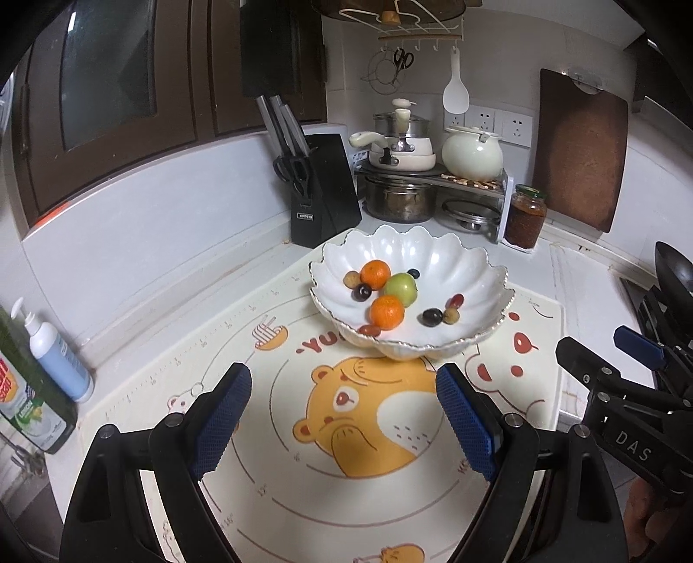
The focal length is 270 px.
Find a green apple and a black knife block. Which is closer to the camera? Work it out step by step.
Green apple: at (401, 289), depth ≈ 35.8 cm
Black knife block: at (324, 191), depth ≈ 48.8 cm
Compare the depths: 35.8 < 48.8
Closer to the camera: green apple
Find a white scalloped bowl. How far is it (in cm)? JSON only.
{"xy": [467, 267], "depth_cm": 41.0}
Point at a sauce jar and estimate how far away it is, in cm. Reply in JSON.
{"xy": [525, 216], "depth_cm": 49.2}
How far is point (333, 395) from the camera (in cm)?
28.3
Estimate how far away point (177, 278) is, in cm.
41.0
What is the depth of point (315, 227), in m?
0.529
